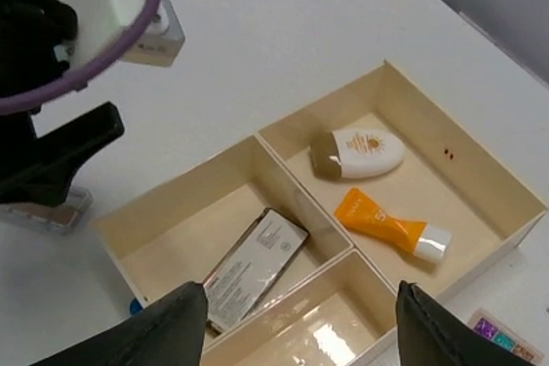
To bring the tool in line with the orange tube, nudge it right.
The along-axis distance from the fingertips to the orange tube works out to 25.7 centimetres.
